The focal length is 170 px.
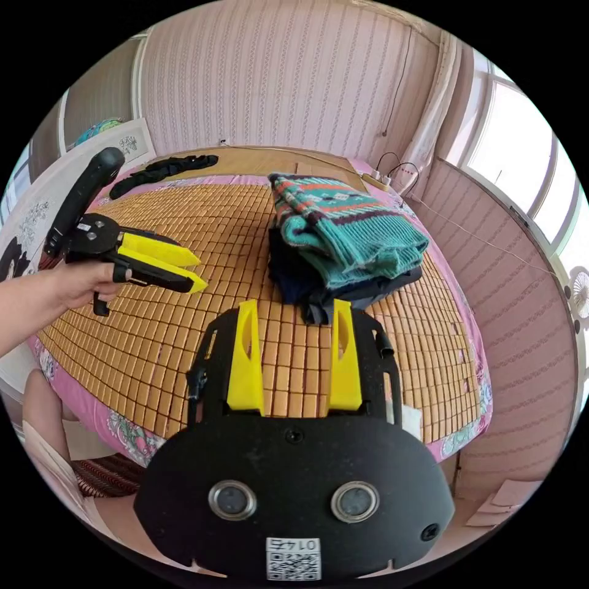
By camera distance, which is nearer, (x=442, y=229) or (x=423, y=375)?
(x=423, y=375)

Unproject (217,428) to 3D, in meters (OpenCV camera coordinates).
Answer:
(-0.026, 0.043, 0.045)

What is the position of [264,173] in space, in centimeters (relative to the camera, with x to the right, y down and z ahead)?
(-16.9, -67.6, 77.6)

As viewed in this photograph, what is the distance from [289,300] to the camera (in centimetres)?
34.5

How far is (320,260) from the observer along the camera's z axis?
0.300 meters

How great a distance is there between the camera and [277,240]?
0.419m

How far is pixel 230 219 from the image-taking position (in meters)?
0.511

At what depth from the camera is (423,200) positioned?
1.211 metres

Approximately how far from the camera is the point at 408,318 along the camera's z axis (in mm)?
388

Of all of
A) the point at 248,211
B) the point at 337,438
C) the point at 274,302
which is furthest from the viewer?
the point at 248,211

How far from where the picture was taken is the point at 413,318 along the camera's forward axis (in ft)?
1.292

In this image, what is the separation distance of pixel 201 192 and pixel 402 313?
0.900 metres

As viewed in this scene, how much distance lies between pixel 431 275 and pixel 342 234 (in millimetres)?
478

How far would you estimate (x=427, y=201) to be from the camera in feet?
3.804

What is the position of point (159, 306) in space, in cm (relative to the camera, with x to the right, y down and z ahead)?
(-31.1, 1.5, 32.0)

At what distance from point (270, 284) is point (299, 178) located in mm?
263

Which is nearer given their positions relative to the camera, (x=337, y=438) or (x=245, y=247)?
(x=337, y=438)

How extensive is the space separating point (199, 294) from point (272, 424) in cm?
37.1

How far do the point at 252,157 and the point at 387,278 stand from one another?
50.24 inches

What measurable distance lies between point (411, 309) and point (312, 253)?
32.0cm

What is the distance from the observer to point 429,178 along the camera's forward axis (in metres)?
1.079

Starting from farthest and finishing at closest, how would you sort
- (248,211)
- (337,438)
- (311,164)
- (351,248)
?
(311,164)
(248,211)
(351,248)
(337,438)

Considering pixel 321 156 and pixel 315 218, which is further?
pixel 321 156
